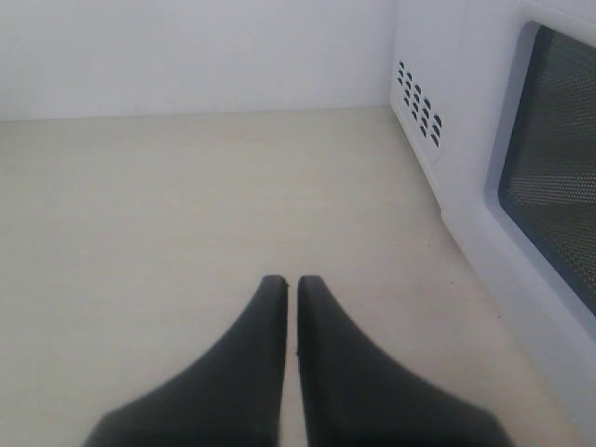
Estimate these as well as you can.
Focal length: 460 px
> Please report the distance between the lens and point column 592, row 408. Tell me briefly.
From where the picture was taken, point column 592, row 408 is about 253 mm away.
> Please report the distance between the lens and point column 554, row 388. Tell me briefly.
From where the picture was taken, point column 554, row 388 is about 288 mm away.
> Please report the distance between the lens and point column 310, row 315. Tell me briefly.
From where the picture was taken, point column 310, row 315 is about 91 mm away.
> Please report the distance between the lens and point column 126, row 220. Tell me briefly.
From where the picture was taken, point column 126, row 220 is about 457 mm away.
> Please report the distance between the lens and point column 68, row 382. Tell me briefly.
From where the picture was taken, point column 68, row 382 is about 309 mm away.
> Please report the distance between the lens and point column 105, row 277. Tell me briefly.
From where the picture was taken, point column 105, row 277 is about 391 mm away.
